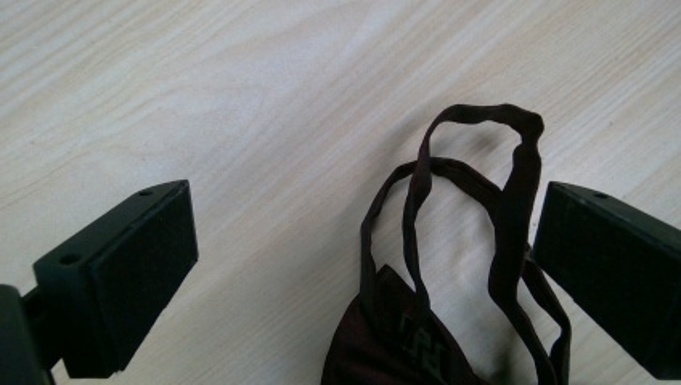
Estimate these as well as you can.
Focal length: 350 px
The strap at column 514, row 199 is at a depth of 4.9 in.
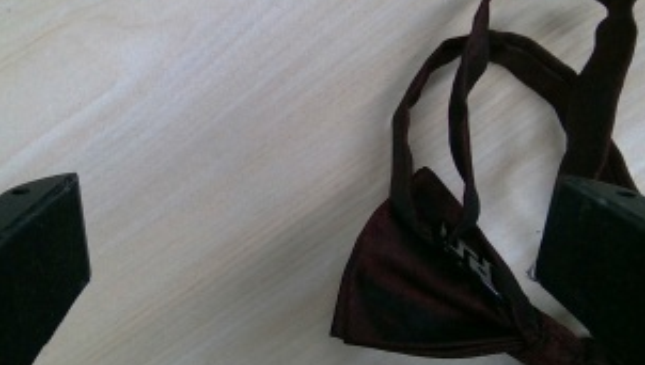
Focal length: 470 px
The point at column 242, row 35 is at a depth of 6.0 in.
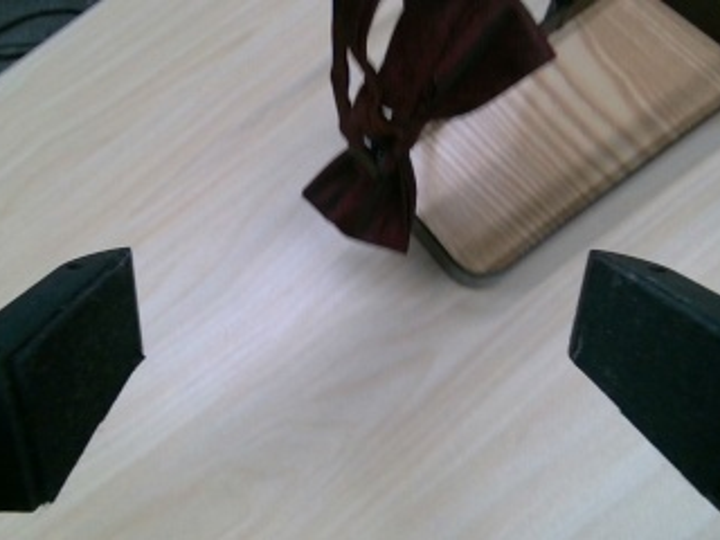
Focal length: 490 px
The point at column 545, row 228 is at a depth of 10.6 in.
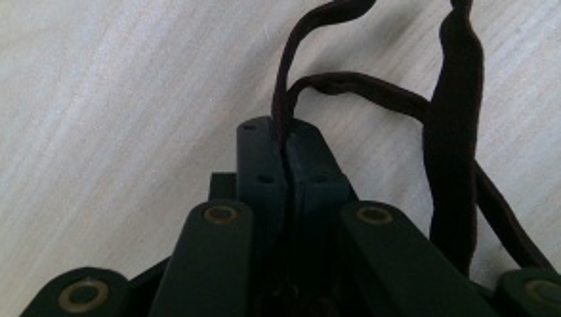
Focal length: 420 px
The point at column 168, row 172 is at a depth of 4.5 in.
